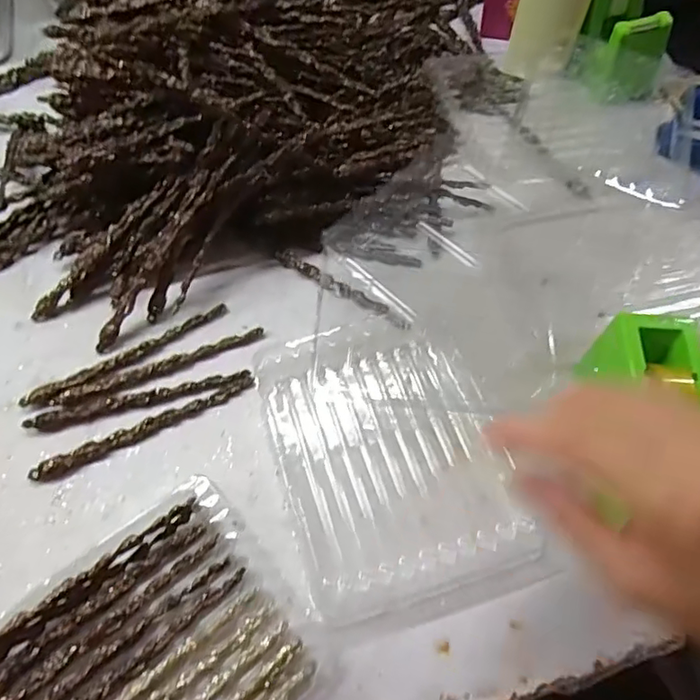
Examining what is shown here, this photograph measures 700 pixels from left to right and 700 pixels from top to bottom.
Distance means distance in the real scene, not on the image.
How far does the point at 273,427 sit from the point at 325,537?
0.081 m

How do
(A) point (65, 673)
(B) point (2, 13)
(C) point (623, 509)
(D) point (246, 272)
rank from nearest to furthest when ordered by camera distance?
(C) point (623, 509) → (A) point (65, 673) → (D) point (246, 272) → (B) point (2, 13)

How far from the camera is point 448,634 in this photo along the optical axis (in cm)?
32.7

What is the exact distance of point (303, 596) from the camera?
1.113 feet

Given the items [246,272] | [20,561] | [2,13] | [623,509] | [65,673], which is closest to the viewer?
[623,509]

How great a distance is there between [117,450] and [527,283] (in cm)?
33.0

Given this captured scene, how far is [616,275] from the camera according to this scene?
1.488 ft

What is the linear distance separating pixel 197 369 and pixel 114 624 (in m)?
0.169

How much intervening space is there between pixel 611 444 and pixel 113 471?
0.307m

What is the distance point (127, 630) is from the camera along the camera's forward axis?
0.324 meters

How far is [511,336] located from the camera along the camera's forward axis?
0.433 metres

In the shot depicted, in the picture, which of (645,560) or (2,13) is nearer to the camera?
(645,560)

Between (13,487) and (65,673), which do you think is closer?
(65,673)

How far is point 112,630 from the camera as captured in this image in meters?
0.324

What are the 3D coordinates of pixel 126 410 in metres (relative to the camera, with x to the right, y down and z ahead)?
(-0.155, 0.042, 0.394)

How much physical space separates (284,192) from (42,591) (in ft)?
1.032

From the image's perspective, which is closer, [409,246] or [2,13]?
[409,246]

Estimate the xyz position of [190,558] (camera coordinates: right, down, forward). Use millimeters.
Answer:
(-97, 126, 344)

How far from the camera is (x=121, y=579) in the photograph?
338mm

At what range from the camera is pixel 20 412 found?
1.296 feet

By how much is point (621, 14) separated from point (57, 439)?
0.609 m

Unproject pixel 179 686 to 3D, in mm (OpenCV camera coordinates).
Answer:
(-93, 183, 310)

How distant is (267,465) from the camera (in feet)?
1.249
